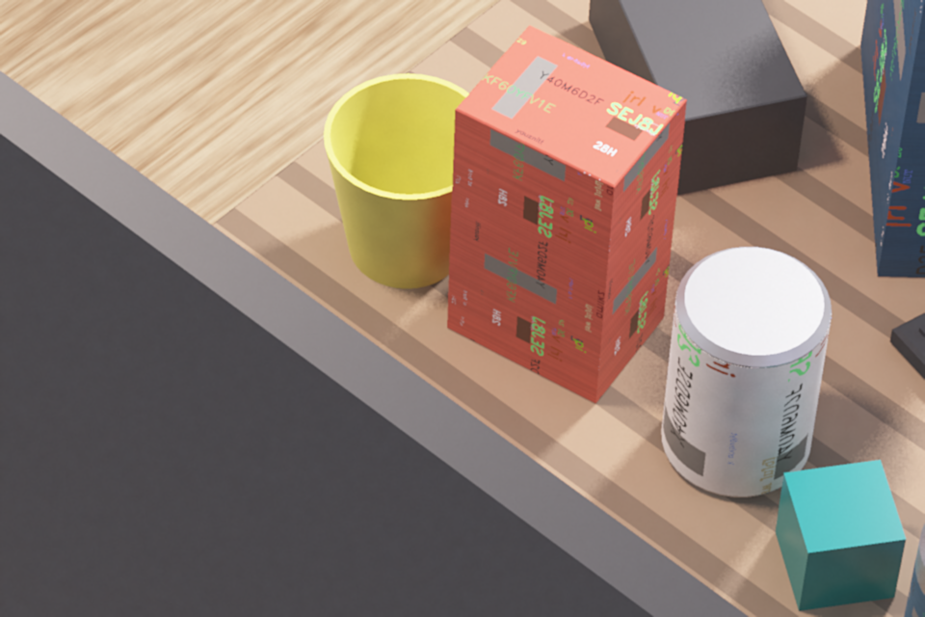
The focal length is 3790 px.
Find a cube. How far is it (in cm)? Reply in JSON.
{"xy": [839, 535], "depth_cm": 178.8}
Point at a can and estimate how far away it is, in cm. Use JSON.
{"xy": [745, 370], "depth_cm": 178.0}
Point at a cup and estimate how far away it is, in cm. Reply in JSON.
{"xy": [396, 157], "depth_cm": 195.3}
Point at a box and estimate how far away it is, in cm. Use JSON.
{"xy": [563, 211], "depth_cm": 180.4}
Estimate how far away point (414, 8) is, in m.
2.92
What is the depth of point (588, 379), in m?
1.88
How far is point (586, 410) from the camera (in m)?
1.89
